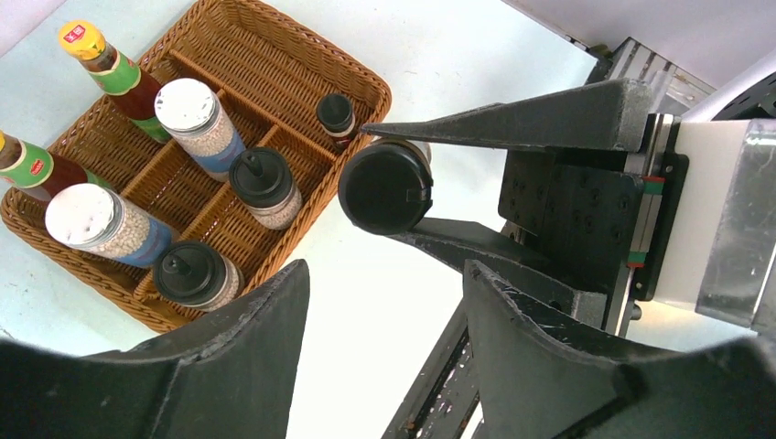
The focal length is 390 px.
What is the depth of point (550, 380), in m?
0.07
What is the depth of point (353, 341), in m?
0.49
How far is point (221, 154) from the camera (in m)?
0.44
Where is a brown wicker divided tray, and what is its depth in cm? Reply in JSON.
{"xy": [235, 46], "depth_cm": 56.2}
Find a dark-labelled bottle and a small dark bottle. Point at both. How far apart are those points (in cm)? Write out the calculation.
Dark-labelled bottle: at (124, 81), depth ≈ 38.7 cm
Small dark bottle: at (335, 107), depth ≈ 43.8 cm
Gap in the image plane ≈ 20.3 cm
Depth gap = 43.8 - 38.7 = 5.1 cm
Straight-line distance = √(gap in the image plane² + depth gap²) = √(20.3² + 5.1²) = 20.9 cm
